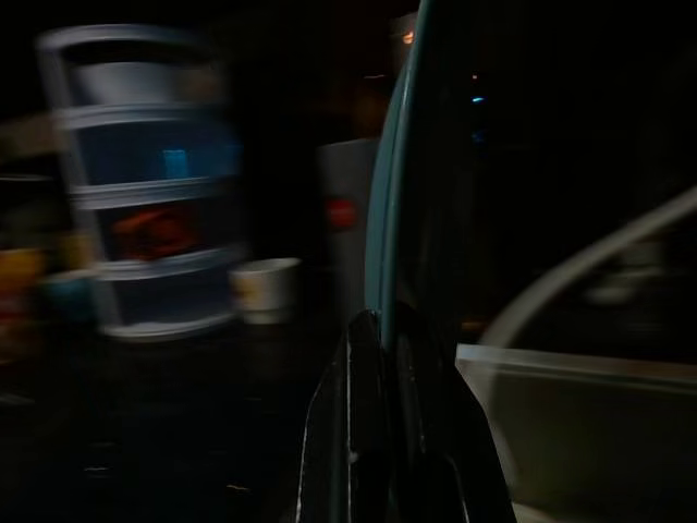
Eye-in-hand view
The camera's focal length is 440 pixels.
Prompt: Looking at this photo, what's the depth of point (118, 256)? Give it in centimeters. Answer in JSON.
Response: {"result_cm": 57.9}

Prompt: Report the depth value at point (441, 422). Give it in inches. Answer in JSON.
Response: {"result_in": 2.7}

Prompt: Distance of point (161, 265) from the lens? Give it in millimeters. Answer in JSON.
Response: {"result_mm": 598}

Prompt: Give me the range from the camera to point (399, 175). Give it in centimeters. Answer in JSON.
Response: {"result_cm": 8.9}

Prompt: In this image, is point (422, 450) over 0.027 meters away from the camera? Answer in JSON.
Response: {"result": true}

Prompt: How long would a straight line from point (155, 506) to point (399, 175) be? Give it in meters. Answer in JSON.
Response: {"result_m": 0.300}

